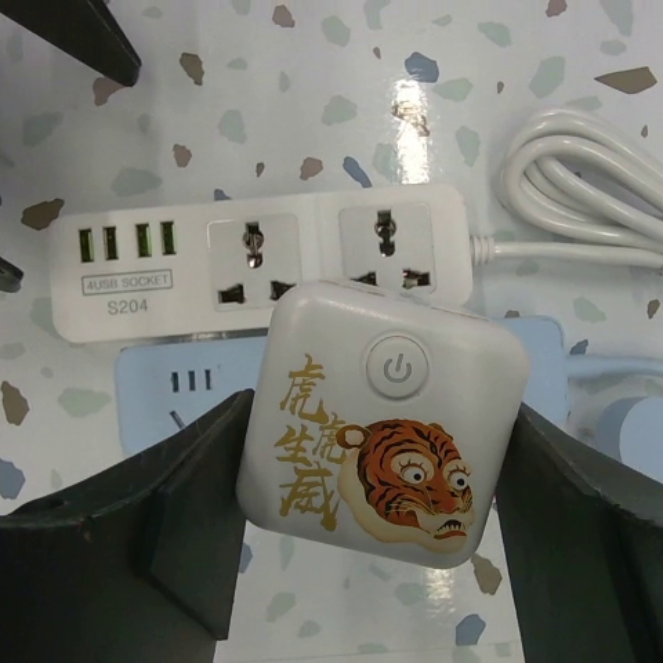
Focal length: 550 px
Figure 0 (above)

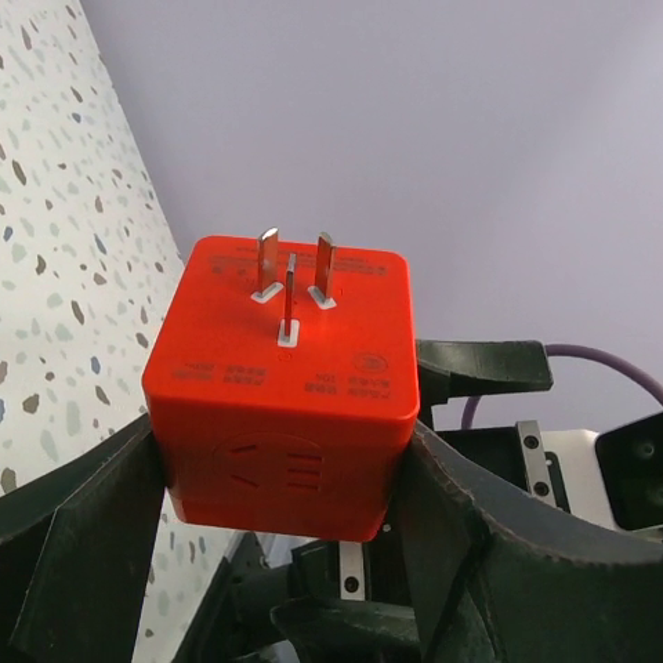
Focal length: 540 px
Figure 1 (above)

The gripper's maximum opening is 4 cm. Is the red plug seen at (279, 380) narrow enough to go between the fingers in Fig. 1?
no

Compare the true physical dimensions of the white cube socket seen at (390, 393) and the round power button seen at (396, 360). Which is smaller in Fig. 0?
the round power button

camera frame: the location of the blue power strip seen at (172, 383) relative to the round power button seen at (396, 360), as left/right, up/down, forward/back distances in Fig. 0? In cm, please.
8.2 cm left, 1.2 cm down, 9.3 cm forward

